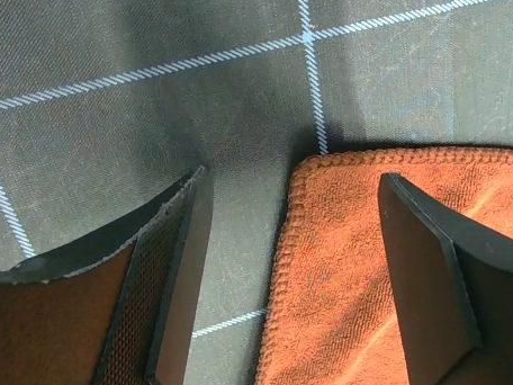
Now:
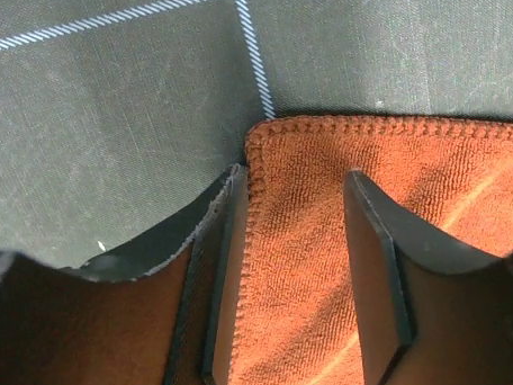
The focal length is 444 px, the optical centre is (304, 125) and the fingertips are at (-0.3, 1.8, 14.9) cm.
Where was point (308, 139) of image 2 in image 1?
[348, 169]
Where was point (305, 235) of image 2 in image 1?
[337, 252]
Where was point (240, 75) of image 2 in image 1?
[301, 114]
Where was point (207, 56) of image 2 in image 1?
[275, 98]
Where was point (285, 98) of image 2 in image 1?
[337, 134]
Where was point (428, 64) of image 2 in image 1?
[455, 103]
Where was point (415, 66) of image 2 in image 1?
[445, 105]
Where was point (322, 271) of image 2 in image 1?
[348, 282]
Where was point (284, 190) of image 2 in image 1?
[323, 214]
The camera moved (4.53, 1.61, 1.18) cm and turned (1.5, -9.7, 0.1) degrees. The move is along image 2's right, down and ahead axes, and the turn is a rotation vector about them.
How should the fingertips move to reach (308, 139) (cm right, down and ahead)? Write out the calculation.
In image 1: (348, 169)
Lens distortion: small
With the camera's turn undone = (348, 169) rotated by (-1.5, 9.7, -0.1) degrees = (426, 182)
Disparity in x = 426 - 308 = 118 px
Pixels from centre = 426 - 304 = 122 px
Depth = (focal length * move right - pixels from centre * move ahead) / disparity = (444 * 4.53 - 122 * 1.18) / 118 = (2011.32 - 143.96) / 118 = 1867.36 / 118 = 15.8 cm
Right of the camera = (x - centre x) * depth / focal length = (308 - 304) * 15.8 / 444 = 0.1 cm
Down from the camera = (y - centre y) * depth / focal length = (139 - 125) * 15.8 / 444 = 0.5 cm
Offset = (right, down, depth) - fingertips = (0.1, 0.5, 15.8) - (-0.3, 1.8, 14.9) = (0.4, -1.3, 0.9) cm
Would the fingertips close on that exact spot? no
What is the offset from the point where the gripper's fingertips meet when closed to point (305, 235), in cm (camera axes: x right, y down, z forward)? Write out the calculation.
In image 1: (337, 252)
Lens distortion: small
With the camera's turn undone = (337, 252) rotated by (-1.5, 9.7, -0.1) degrees = (415, 268)
Disparity in x = 415 - 305 = 110 px
Pixels from centre = 415 - 304 = 111 px
Depth = (focal length * move right - pixels from centre * move ahead) / disparity = (444 * 4.53 - 111 * 1.18) / 110 = (2011.32 - 130.98) / 110 = 1880.34 / 110 = 17.1 cm
Right of the camera = (x - centre x) * depth / focal length = (305 - 304) * 17.1 / 444 = 0.0 cm
Down from the camera = (y - centre y) * depth / focal length = (235 - 125) * 17.1 / 444 = 4.2 cm
Offset = (right, down, depth) - fingertips = (0.0, 4.2, 17.1) - (-0.3, 1.8, 14.9) = (0.3, 2.4, 2.2) cm
Would the fingertips close on that exact spot? no
